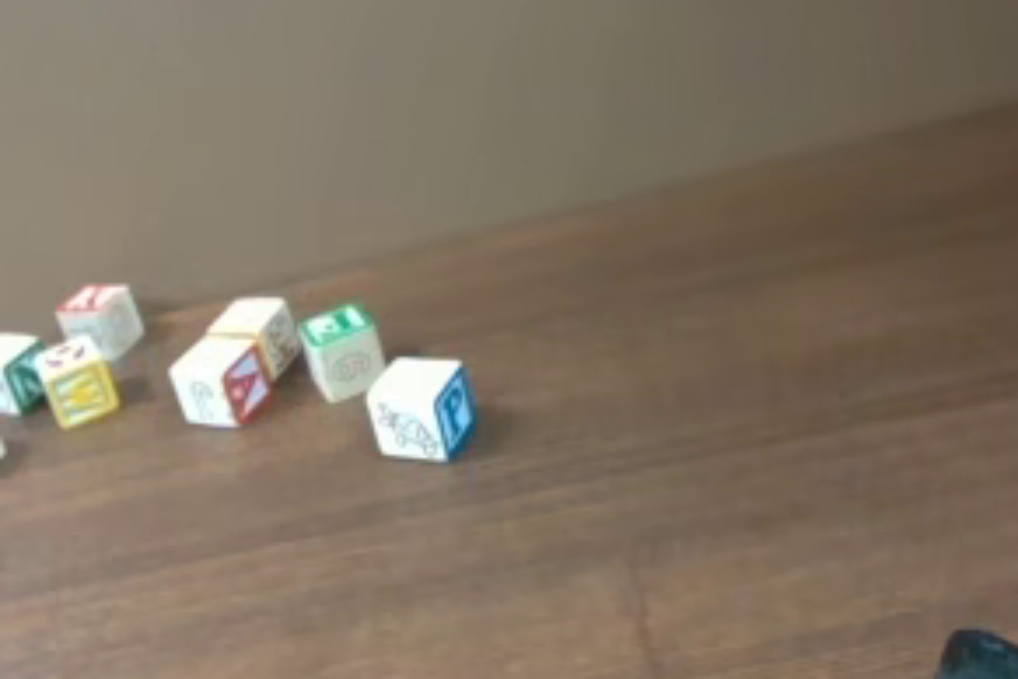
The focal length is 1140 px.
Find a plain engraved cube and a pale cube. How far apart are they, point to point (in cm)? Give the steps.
Plain engraved cube: at (418, 393), depth ≈ 44.7 cm
Pale cube: at (341, 337), depth ≈ 50.7 cm
Difference in the image plane ≈ 3.7 cm
Depth difference = 50.7 - 44.7 = 6.0 cm
Straight-line distance = √(difference in the image plane² + depth difference²) = √(3.7² + 6.0²) = 7.0 cm
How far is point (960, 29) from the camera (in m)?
0.61
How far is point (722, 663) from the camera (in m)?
0.33
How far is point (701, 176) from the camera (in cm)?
63.6
